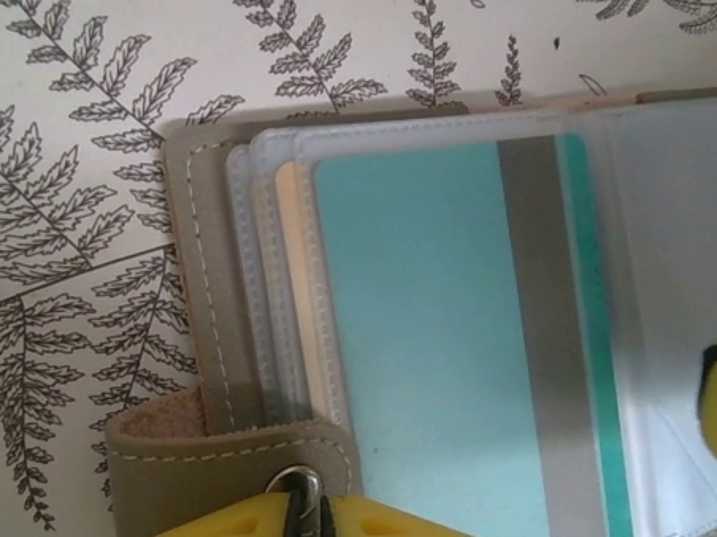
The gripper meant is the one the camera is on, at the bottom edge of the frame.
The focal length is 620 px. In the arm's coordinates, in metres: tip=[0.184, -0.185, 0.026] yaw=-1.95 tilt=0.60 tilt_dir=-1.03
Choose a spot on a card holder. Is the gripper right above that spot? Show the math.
Card holder: pixel (203, 281)
Spot straight below the gripper: (312, 523)
Error right in the image ≈ -0.014 m
Error up in the image ≈ 0.038 m
Image right, in the arm's axes = (cos(yaw), sin(yaw)) = (cos(-1.95), sin(-1.95)) = (-0.370, -0.929)
Image up, in the arm's axes = (-sin(yaw), cos(yaw)) = (0.929, -0.370)
Move = error right · image right + error up · image up = -0.014 · (-0.370, -0.929) + 0.038 · (0.929, -0.370) = (0.040, -0.001) m
New position = tip + move = (0.184, -0.185) + (0.040, -0.001) = (0.224, -0.186) m
Distance to move = √(0.040² + (-0.001)²) = 0.040 m
Lined up (within 0.02 m)? 0.040 ≥ 0.02, so no
